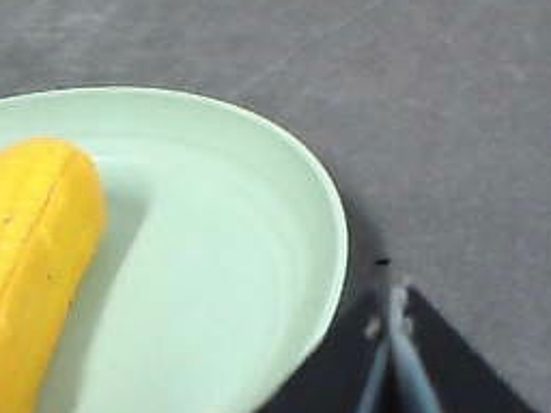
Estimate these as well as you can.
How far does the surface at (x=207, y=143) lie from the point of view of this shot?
About 35.0 cm.
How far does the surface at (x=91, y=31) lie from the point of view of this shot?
About 46.1 cm.
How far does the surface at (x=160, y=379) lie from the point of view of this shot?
About 28.3 cm.
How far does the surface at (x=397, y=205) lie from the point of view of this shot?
About 33.5 cm.
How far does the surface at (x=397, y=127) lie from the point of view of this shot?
About 37.0 cm.
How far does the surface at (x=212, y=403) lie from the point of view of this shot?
About 27.4 cm.
